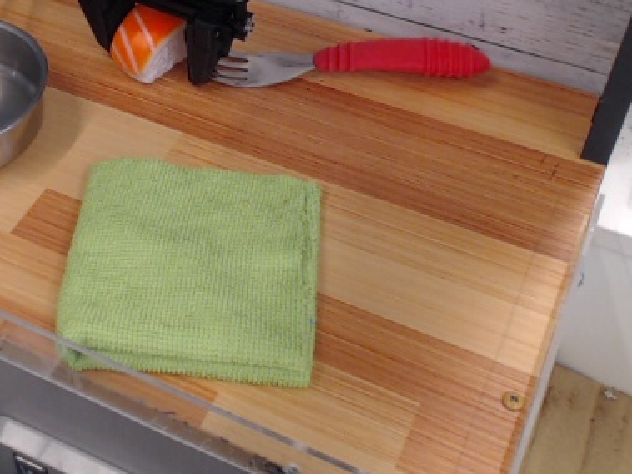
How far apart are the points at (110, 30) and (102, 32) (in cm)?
0.8
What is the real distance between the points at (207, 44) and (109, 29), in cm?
6.9
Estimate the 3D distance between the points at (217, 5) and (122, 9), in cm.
7.6
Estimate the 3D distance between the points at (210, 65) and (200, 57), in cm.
0.7
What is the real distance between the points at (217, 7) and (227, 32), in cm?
1.5
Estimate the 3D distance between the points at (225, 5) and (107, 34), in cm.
8.0
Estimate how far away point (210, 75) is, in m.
0.501
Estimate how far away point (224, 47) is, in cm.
51.3
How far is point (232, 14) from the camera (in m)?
0.469
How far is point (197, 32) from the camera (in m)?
0.474
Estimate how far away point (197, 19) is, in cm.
47.1
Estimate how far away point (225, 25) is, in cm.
47.5
